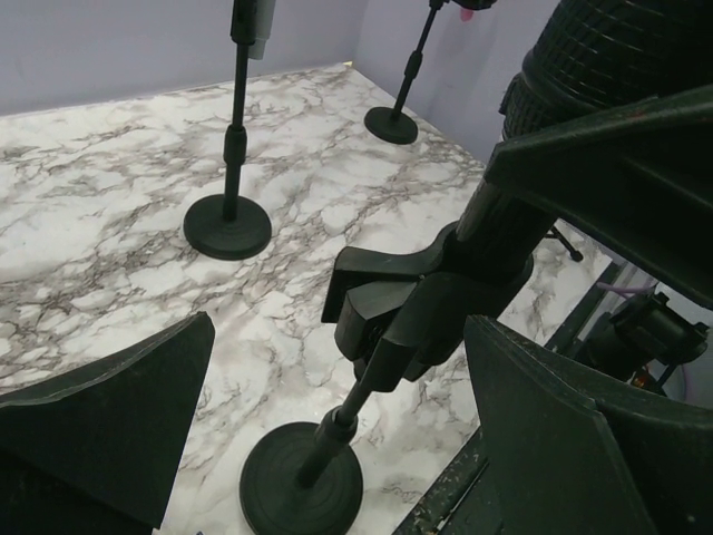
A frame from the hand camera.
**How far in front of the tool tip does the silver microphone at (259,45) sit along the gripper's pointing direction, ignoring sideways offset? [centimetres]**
36.2 centimetres

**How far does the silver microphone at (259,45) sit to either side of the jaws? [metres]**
left: 0.092 metres

